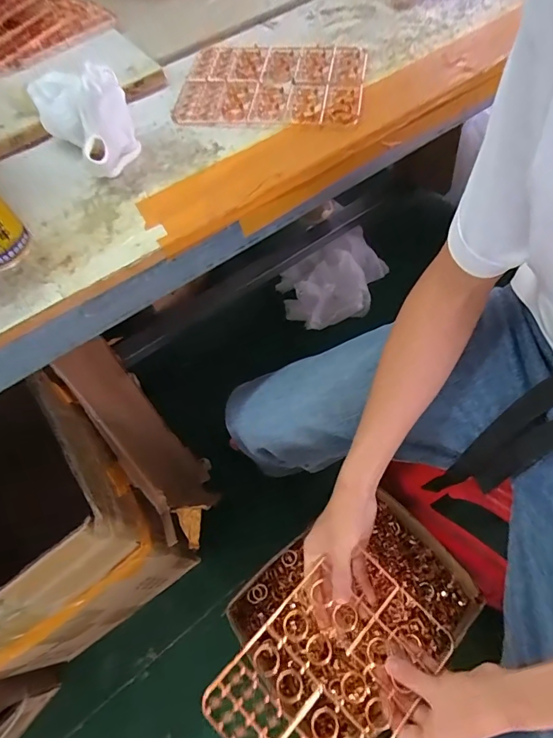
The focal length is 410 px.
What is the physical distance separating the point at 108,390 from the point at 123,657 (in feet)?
1.854

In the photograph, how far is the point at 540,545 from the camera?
37.7 centimetres

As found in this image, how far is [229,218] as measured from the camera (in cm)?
46.0

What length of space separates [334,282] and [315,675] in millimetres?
901

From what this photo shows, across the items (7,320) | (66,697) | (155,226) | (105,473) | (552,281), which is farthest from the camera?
(66,697)

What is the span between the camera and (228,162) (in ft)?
1.600

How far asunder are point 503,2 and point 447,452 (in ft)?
2.083

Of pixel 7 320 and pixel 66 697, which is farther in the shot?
pixel 66 697

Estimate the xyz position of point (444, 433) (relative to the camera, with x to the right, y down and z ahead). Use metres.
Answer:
(0.196, 0.076, 0.458)

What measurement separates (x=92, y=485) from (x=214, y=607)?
476mm

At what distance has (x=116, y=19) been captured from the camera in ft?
2.026

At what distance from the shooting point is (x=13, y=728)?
0.714 meters

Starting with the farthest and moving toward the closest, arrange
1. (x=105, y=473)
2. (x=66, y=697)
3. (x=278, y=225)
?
(x=66, y=697), (x=105, y=473), (x=278, y=225)

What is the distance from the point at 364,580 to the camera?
44.7 cm

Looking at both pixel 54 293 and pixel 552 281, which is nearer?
pixel 552 281

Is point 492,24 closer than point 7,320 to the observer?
No

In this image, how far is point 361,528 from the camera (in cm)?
44.7

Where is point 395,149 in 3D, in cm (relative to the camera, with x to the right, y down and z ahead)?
(15.7, -28.4, 54.4)

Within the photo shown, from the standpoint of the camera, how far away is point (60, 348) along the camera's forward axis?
454 mm

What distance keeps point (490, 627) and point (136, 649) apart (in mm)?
713

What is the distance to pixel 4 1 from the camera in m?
0.593

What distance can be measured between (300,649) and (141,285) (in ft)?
1.401

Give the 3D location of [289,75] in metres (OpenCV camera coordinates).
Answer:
(0.020, -0.368, 0.544)
